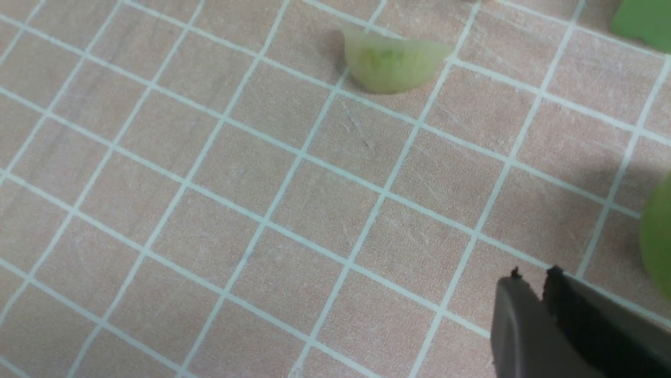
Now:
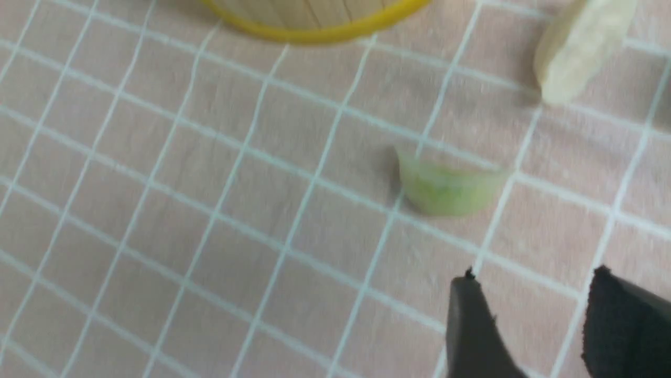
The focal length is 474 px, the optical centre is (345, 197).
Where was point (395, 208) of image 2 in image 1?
[338, 84]
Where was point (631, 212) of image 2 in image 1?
[556, 93]
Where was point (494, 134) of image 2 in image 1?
[436, 23]
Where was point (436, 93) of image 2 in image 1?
out of view
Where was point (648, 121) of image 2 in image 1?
[573, 19]
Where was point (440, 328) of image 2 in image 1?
[373, 193]
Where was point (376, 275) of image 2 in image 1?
[313, 144]
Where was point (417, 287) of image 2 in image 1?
[354, 156]
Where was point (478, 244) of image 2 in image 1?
[415, 117]
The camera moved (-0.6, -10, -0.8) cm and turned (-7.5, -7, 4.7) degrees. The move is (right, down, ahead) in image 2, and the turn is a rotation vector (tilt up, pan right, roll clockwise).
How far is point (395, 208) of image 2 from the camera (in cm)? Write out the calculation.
Same point in image 1: (338, 84)
Lens distortion: small
Without the rotation = (338, 84) rotated by (7.5, 7, -4.7) degrees = (385, 14)
Shift in y = 14 - 208 = -194 px
Pixels from centre = 14 - 197 = -183 px
Depth = (focal length * move down - pixels from centre * move ahead) / shift = (474 * (-10) - (-183) * (-0.8)) / (-194) = (-4740 - 146.4) / (-194) = -4886.4 / (-194) = 25.2 cm
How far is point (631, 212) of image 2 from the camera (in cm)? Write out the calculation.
Same point in image 1: (556, 93)
Lens distortion: small
Without the rotation = (556, 93) rotated by (7.5, 7, -4.7) degrees = (628, -6)
Shift in y = -6 - 212 = -218 px
Pixels from centre = -6 - 197 = -203 px
Depth = (focal length * move down - pixels from centre * move ahead) / shift = (474 * (-10) - (-203) * (-0.8)) / (-218) = (-4740 - 162.4) / (-218) = -4902.4 / (-218) = 22.5 cm
